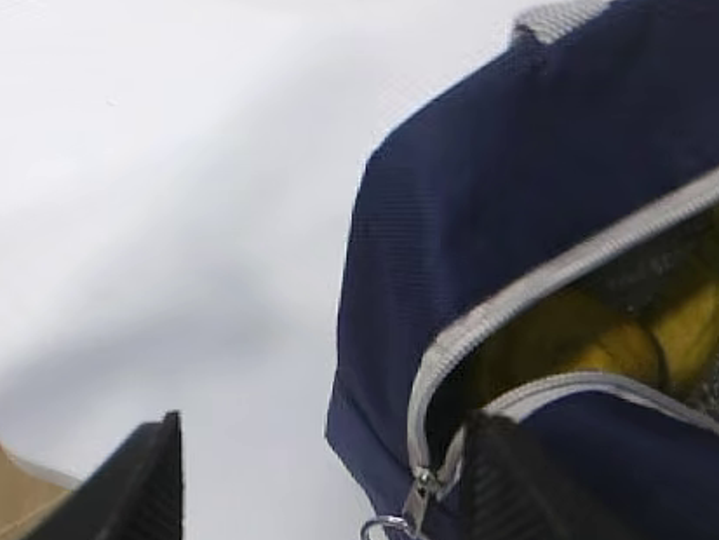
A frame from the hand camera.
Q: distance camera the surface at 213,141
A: 549mm
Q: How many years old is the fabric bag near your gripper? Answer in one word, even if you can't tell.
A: Unknown
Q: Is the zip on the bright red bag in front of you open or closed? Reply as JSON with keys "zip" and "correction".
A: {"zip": "open", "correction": "The bag is navy blue, not bright red."}
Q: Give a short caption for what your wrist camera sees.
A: Partly unzipped bag on a white surface
